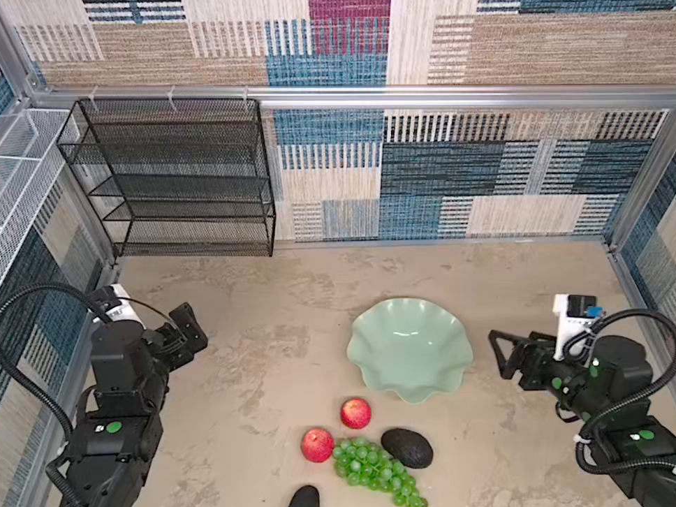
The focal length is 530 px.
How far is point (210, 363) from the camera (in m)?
1.04
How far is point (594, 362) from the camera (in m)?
0.63
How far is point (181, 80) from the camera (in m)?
0.96
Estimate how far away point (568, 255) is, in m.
1.22
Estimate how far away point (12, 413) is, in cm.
90.4
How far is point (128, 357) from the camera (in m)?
0.58
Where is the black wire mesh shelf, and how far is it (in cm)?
(156, 176), 112.5 cm
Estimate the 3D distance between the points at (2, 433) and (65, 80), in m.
0.62
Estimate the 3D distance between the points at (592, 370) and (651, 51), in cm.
63.9
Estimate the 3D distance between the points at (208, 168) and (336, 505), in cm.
71.1
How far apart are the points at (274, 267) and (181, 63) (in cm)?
44.7
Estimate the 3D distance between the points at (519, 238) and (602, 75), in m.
0.41
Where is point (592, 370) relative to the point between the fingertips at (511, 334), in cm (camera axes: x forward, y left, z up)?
-18.2, -4.0, -3.1
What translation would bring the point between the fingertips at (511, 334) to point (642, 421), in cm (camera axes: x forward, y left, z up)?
-18.1, -10.0, -9.2
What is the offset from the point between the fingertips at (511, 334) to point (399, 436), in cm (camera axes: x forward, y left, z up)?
6.9, 16.6, -17.8
